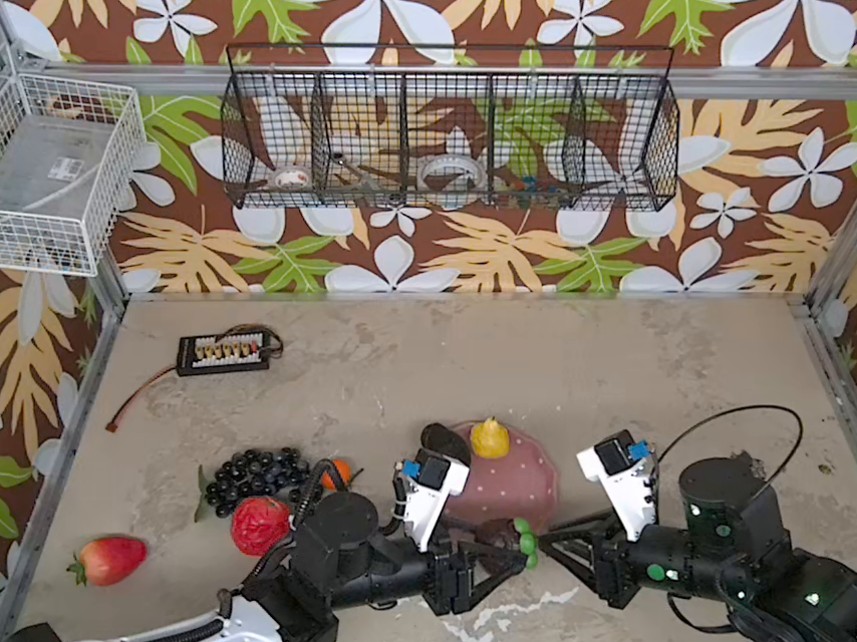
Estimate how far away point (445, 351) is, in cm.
116.1
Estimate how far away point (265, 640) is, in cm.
59.0
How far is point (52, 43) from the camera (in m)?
0.924
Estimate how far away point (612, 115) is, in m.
0.975
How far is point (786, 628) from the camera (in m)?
0.543
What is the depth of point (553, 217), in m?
1.146
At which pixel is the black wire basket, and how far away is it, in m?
(320, 127), 0.984 m
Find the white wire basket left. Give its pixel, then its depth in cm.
(31, 172), 86.3 cm
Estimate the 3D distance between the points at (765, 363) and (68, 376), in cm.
107.5
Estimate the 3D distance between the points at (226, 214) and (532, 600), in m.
0.720
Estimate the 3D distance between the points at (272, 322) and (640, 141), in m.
0.618
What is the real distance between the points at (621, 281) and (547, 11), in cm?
49.6
